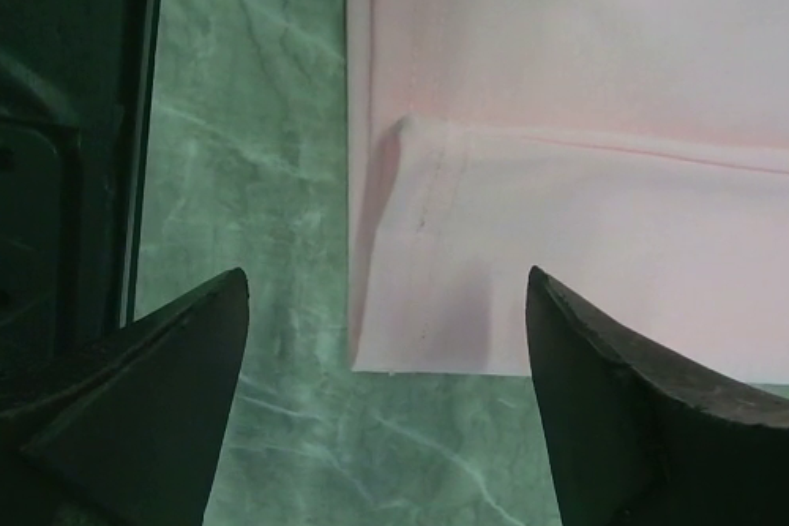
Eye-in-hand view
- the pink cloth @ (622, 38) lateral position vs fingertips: Right by 66 mm
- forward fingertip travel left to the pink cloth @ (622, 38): 67 mm
